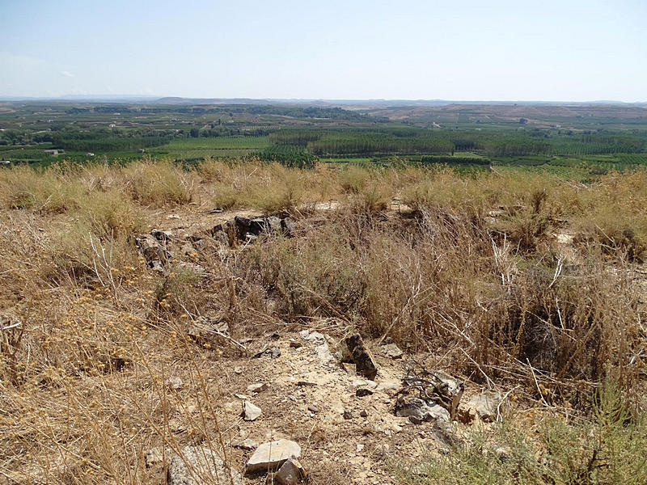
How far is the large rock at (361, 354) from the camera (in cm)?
293.9
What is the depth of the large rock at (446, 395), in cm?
254.3
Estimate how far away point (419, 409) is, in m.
2.402
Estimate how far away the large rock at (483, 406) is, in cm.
252.3
